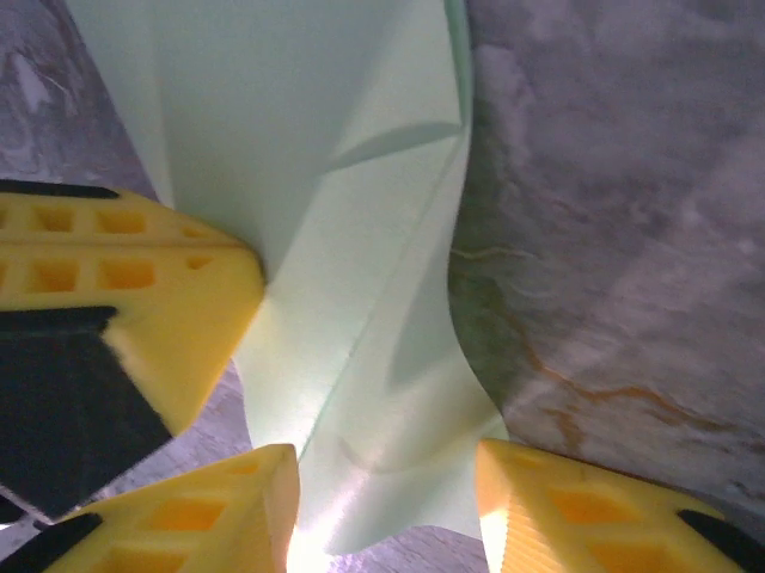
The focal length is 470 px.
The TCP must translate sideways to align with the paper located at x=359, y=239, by 0.2 inches left.
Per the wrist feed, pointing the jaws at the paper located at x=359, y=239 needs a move up.
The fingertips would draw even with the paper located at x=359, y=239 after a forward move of 0.7 inches.
